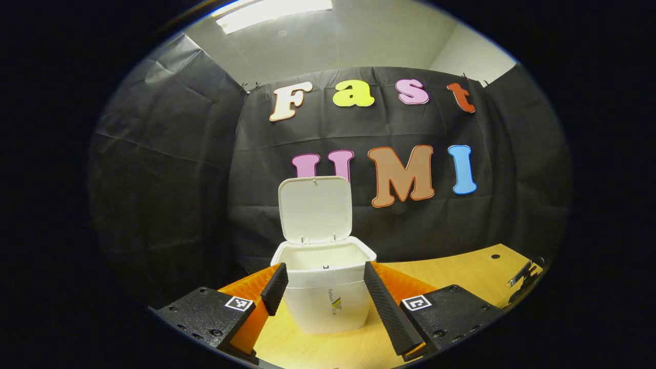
Prompt: I'm about to grab the white bin lid. How wide is it (centimetres)?
Response: 18.8 centimetres.

Prompt: Depth of the white bin lid from the viewer (centimetres)?
Response: 41.0 centimetres.

